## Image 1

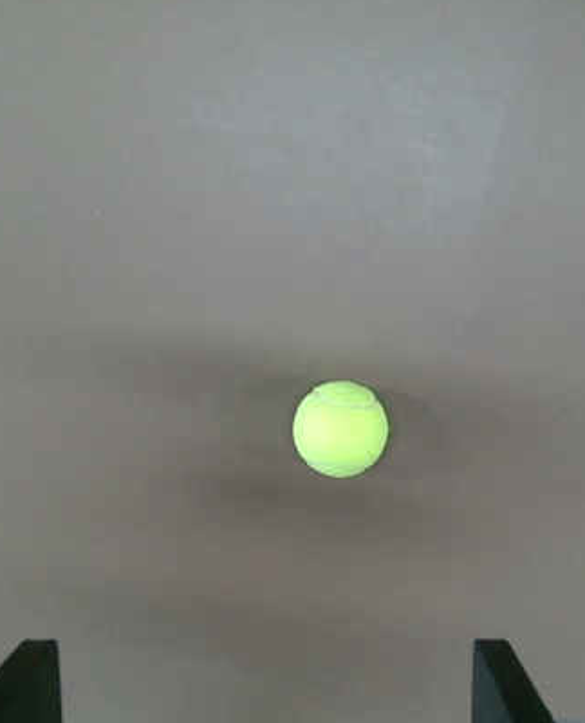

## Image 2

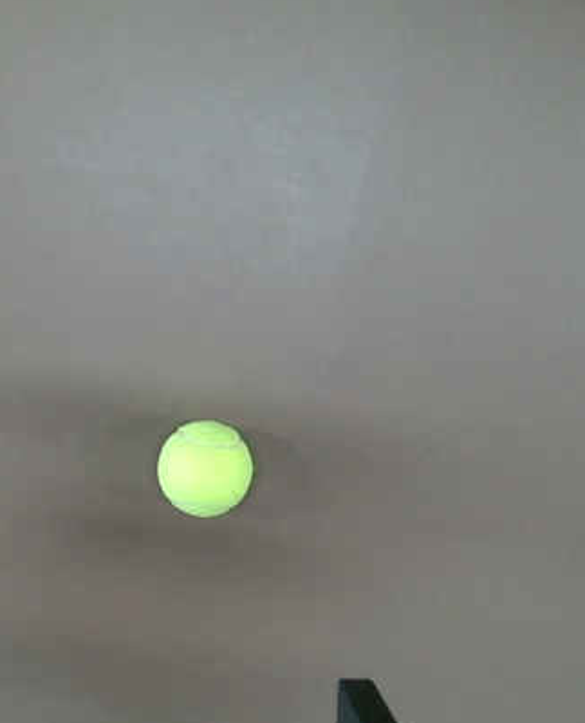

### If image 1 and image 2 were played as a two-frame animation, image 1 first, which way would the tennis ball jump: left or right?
Left.

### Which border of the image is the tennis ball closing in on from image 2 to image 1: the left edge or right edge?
Right edge.

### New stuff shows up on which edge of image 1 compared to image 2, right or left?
Left.

